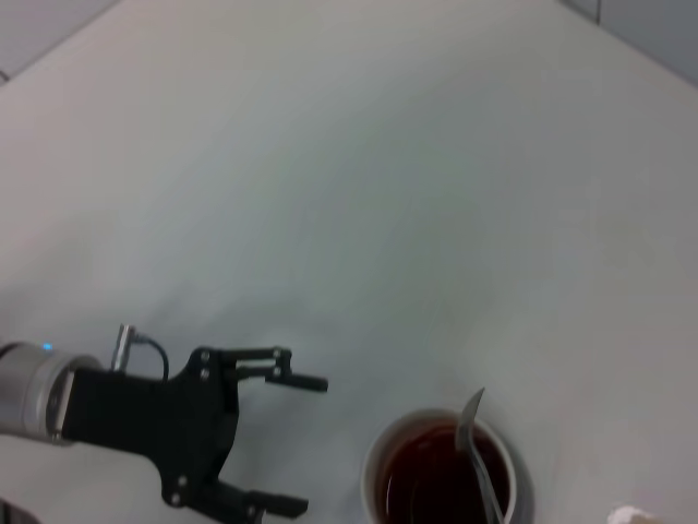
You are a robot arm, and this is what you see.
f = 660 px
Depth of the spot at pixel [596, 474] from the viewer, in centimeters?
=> From the viewpoint of this photo, the spot at pixel [596, 474] is 39.0 centimeters away.
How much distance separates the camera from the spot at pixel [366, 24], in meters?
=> The range from the camera to the spot at pixel [366, 24] is 0.598 meters.
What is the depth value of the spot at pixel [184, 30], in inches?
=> Seen from the camera, the spot at pixel [184, 30] lies at a depth of 25.8 inches.
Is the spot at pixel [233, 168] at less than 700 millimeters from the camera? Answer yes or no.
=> yes
